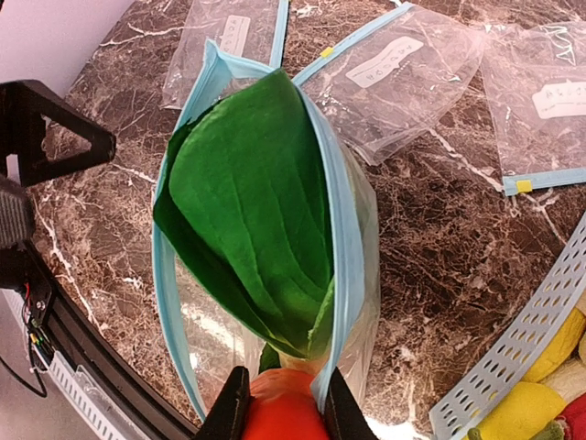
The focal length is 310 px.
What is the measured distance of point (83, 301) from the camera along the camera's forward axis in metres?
0.33

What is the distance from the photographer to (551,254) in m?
0.20

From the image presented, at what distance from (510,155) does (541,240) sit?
79mm

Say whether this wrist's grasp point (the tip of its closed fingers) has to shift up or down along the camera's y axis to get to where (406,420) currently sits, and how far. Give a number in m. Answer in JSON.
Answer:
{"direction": "down", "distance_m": 0.109}

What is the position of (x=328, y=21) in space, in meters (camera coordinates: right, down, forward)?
(0.051, -0.231, 0.312)

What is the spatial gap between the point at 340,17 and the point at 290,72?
0.10 m

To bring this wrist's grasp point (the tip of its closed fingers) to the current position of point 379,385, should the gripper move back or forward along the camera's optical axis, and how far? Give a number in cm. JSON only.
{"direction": "forward", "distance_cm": 12.6}

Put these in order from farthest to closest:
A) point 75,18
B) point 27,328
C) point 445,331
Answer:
point 75,18, point 27,328, point 445,331

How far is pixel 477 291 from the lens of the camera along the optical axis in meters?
0.21

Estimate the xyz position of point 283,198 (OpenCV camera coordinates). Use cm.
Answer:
(0.0, -0.6, 7.9)

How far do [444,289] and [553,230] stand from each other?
0.12m

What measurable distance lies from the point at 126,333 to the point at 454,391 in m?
0.32

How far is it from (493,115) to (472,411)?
245mm

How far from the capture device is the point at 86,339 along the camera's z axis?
1.024 feet

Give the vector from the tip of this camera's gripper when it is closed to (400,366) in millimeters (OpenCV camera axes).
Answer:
(91, 63, 125)

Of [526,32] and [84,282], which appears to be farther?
[84,282]

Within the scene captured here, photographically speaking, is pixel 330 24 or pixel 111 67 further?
pixel 111 67

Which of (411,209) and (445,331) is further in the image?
(411,209)

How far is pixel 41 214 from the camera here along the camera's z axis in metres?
0.39

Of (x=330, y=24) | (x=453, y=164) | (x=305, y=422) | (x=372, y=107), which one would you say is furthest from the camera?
(x=330, y=24)

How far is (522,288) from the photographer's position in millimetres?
201

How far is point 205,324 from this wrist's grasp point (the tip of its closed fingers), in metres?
0.19

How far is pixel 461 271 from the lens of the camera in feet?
0.72

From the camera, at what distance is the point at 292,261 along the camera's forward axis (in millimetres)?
86

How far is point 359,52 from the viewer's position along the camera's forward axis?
285mm

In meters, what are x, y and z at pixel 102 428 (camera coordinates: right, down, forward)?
(-0.221, 0.252, 0.278)

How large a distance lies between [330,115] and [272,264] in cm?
22.9
